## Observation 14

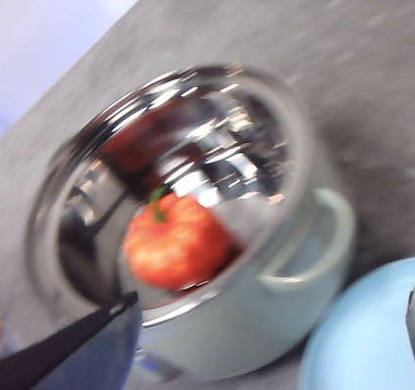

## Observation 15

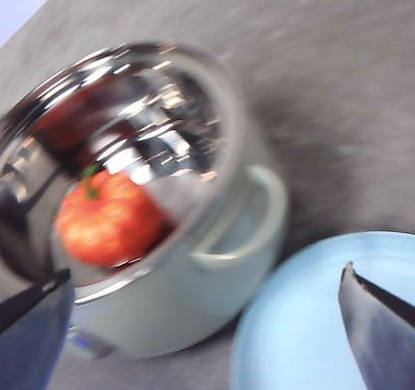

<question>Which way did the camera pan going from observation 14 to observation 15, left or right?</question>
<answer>right</answer>
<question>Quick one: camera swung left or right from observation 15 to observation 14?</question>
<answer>left</answer>
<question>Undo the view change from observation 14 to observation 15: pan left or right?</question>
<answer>left</answer>
